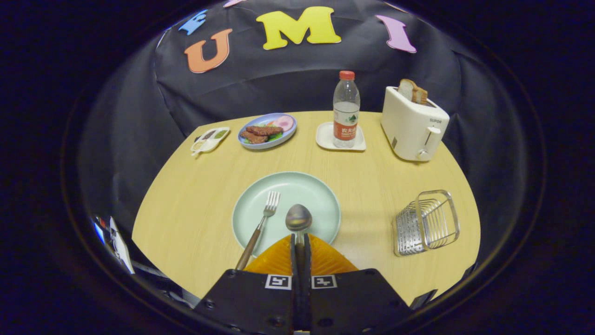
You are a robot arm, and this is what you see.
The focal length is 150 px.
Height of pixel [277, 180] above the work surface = 18 millimetres.
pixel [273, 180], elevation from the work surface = 21 millimetres.
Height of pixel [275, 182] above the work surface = 15 millimetres.
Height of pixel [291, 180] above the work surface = 16 millimetres.
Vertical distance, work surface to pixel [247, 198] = 19 millimetres.
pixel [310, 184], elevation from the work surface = 16 millimetres.
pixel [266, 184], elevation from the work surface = 17 millimetres.
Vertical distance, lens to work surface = 276 millimetres.
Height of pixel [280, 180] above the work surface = 17 millimetres.
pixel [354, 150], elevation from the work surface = 0 millimetres.
